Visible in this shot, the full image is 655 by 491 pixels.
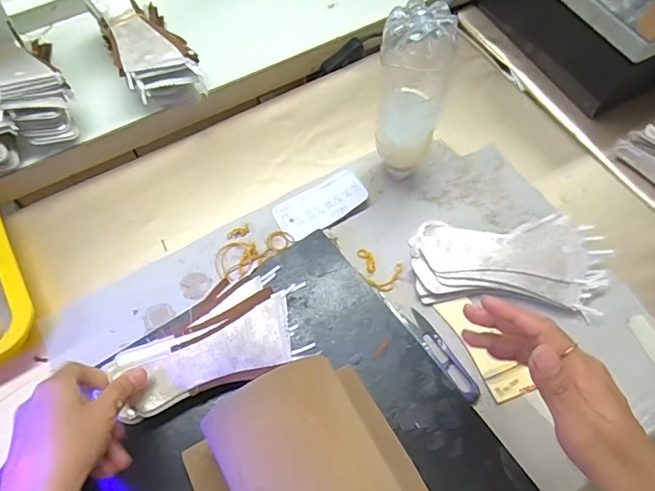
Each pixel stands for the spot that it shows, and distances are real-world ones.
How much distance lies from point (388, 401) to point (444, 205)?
231mm

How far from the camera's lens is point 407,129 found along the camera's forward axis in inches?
18.28

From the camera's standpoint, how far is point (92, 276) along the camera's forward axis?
496 millimetres

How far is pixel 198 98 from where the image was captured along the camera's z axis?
56.0cm

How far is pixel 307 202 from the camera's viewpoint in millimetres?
537

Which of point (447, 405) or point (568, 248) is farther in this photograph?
point (568, 248)

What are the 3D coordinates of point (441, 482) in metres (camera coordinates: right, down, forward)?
(0.093, 0.195, 0.393)

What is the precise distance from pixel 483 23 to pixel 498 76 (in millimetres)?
91

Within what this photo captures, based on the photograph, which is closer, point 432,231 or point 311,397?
point 311,397

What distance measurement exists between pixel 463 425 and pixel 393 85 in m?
0.30

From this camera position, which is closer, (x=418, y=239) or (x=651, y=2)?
(x=418, y=239)

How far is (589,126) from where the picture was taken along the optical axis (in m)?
0.60

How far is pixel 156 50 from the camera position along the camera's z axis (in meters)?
0.50

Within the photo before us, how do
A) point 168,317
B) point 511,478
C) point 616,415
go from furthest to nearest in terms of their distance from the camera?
point 168,317 → point 511,478 → point 616,415

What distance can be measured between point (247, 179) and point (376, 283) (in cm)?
19.4

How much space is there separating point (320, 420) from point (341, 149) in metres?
0.35

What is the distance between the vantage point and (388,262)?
505 mm

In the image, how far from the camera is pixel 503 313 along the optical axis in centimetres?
32.5

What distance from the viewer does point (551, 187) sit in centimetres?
55.4

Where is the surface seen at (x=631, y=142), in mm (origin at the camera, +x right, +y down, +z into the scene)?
(353, -120, 562)

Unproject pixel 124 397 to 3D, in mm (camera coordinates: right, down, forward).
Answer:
(-158, 118, 364)

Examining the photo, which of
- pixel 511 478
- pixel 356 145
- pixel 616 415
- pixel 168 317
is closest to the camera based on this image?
pixel 616 415

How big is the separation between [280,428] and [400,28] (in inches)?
12.39
